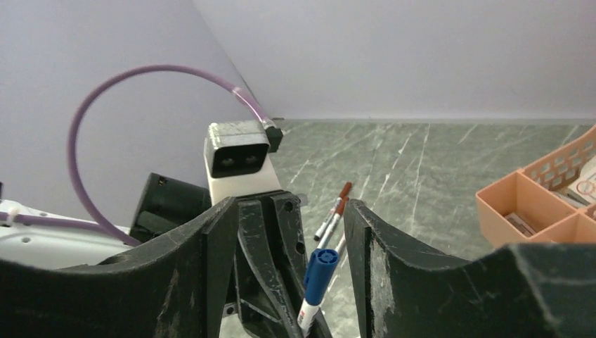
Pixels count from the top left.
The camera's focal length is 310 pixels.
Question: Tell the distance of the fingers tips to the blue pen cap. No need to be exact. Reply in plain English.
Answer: Distance is 36mm.

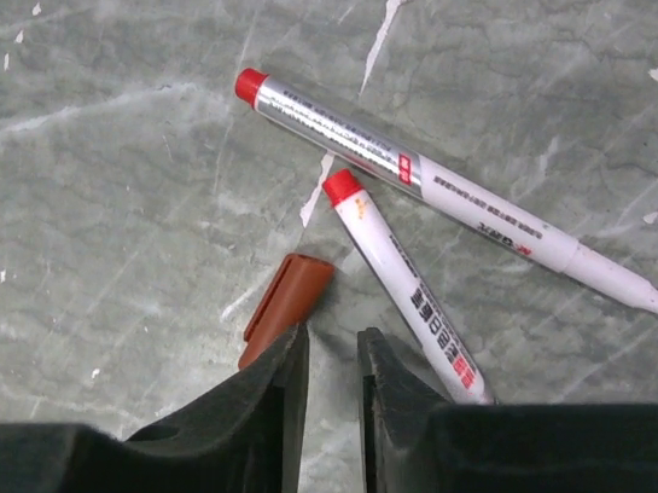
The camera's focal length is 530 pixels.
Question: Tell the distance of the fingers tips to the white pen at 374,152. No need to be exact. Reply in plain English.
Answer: Distance is 53mm.

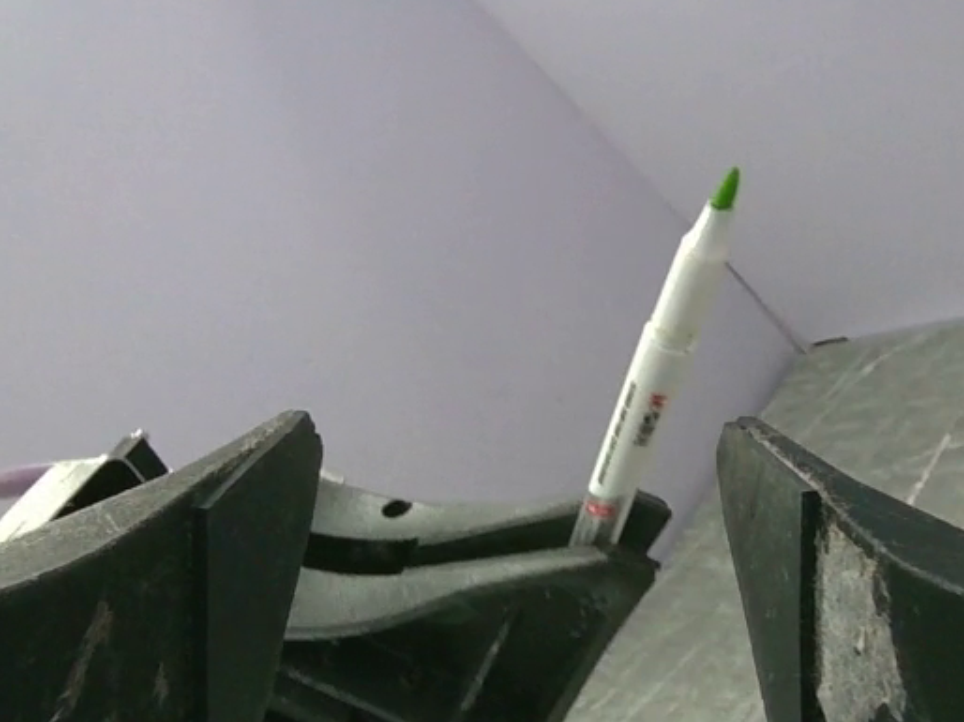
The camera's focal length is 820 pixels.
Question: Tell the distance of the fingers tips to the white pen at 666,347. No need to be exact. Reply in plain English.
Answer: Distance is 32mm.

